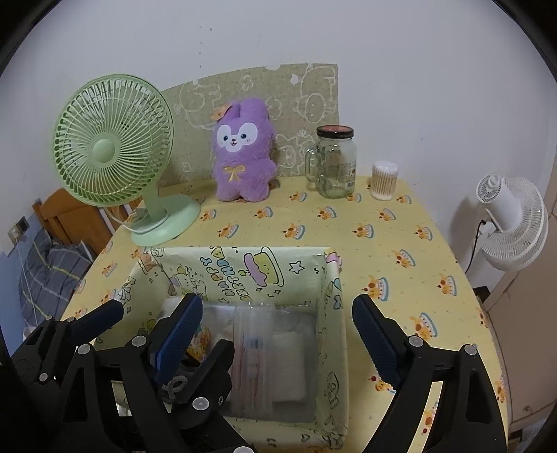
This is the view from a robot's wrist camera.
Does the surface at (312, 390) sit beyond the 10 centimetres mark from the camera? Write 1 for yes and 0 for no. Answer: 1
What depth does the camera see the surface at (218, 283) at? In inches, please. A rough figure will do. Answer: 8 inches or so.
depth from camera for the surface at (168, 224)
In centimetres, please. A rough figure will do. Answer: It's roughly 39 centimetres from the lens.
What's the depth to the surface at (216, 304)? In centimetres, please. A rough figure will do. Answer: 24 centimetres or so.
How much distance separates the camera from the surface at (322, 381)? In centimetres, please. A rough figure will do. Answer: About 13 centimetres.
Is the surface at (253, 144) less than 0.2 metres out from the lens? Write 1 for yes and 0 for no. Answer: 0
